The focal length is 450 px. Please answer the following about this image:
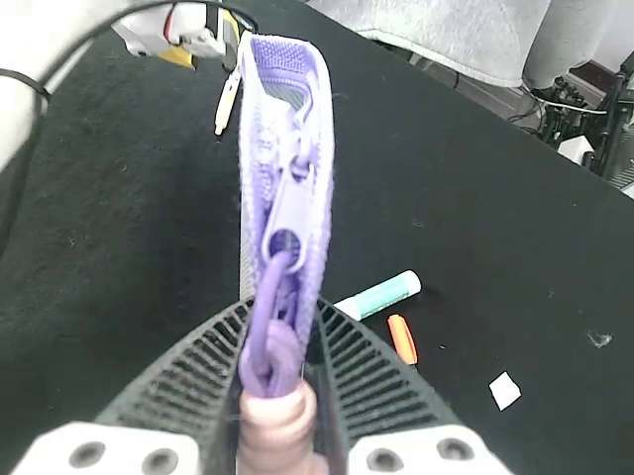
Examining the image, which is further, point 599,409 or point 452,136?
point 452,136

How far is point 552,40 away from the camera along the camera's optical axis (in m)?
0.623

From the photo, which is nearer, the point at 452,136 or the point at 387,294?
the point at 387,294

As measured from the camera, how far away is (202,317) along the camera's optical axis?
13.63 inches

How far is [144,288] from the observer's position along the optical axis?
1.142 feet

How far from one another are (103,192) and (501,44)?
1.653 feet

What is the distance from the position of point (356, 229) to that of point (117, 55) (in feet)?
0.930

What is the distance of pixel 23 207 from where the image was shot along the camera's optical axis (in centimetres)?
35.9

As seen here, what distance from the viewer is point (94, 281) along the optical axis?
34.4 centimetres

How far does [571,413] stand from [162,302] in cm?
33.7

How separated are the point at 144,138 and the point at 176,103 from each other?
0.158 feet

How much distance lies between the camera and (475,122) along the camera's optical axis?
473 mm

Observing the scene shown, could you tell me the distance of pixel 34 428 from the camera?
299mm

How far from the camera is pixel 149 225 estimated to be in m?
0.370

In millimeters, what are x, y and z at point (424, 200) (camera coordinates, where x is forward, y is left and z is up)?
(424, -107, 30)

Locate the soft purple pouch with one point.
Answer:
(283, 168)

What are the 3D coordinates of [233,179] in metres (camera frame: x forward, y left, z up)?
(0.399, 0.069, 0.047)

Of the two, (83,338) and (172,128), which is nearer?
(83,338)
